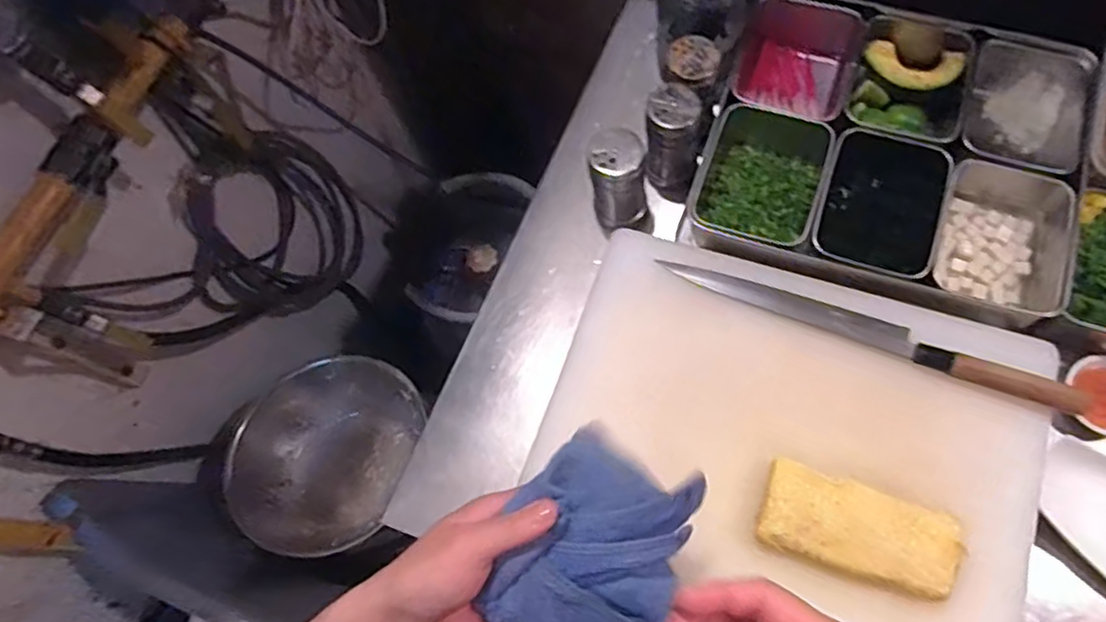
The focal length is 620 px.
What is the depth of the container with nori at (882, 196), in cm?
58.8
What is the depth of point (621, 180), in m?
0.56
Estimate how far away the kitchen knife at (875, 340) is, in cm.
52.9
